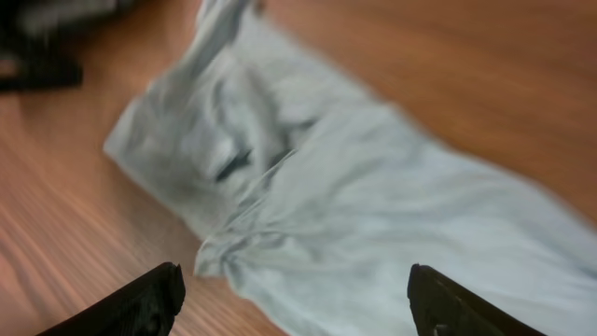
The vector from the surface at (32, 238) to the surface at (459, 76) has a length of 17.9 inches.
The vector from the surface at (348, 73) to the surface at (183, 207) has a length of 7.6 inches.
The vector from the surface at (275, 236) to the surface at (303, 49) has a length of 6.6 inches.
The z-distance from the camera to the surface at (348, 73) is 10.2 inches.
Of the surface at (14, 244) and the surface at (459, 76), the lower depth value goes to the surface at (459, 76).
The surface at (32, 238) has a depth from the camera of 13.0 inches.
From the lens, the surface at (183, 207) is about 11.1 inches away.
